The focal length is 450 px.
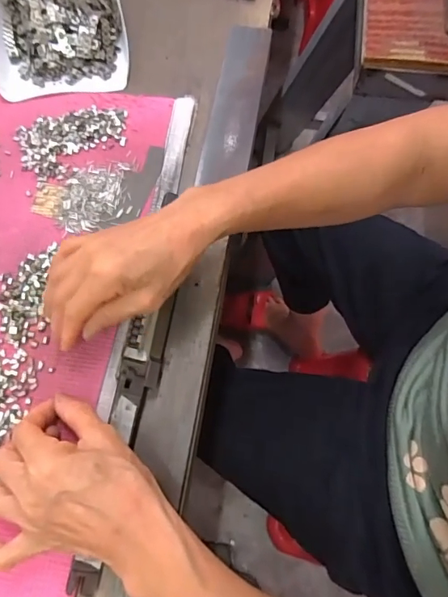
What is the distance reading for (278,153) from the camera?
1.264 m

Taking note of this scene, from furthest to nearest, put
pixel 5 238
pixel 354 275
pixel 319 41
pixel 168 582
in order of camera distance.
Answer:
pixel 319 41
pixel 354 275
pixel 5 238
pixel 168 582

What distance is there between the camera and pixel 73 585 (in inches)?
13.02

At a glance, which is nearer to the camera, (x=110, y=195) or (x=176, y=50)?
(x=110, y=195)

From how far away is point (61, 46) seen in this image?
45.7 cm

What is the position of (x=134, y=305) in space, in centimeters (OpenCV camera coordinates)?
(-6.5, 0.4, 32.6)

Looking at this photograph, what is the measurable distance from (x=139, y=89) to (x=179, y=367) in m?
0.305

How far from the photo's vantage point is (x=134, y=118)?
451 mm

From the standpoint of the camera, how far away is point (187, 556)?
0.296m

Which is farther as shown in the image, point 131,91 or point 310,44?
point 310,44

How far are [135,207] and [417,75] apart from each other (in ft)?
1.307

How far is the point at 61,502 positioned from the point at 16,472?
0.045m

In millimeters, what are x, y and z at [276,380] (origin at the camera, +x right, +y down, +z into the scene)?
(67, 104, 638)

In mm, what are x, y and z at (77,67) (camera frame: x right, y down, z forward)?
(-165, -262, 467)

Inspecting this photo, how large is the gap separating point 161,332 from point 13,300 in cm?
13.6

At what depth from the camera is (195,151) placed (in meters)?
0.450

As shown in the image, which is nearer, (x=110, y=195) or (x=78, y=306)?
(x=78, y=306)

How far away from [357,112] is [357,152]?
0.310 meters

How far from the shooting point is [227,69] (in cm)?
48.0

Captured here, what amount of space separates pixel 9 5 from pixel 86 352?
0.436 metres

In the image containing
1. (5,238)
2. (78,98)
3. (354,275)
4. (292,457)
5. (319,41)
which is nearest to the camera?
(5,238)

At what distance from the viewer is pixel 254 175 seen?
0.357 metres

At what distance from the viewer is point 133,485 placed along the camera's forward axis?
303 mm
